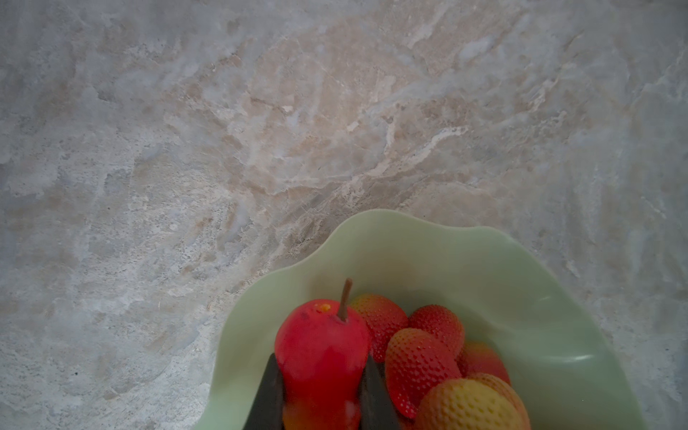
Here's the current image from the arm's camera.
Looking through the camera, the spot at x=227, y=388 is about 5 in away.
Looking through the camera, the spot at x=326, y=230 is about 7 in away.
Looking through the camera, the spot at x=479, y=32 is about 8 in away.
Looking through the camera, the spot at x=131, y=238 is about 7 in away.
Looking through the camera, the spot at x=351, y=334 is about 3 in away.
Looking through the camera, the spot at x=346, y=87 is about 8 in away.
